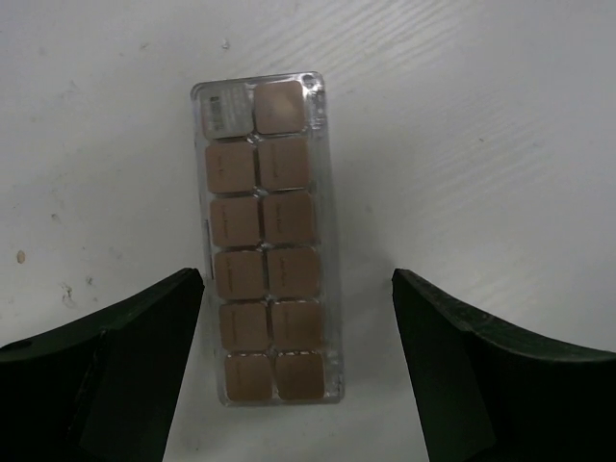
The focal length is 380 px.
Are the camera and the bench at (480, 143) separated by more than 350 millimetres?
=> no
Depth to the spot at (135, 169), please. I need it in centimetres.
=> 16.1
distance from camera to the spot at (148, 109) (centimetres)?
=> 15.9
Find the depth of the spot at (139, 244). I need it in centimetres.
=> 16.3
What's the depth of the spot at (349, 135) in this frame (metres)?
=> 0.154
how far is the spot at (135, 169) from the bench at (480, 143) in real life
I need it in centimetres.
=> 14.4
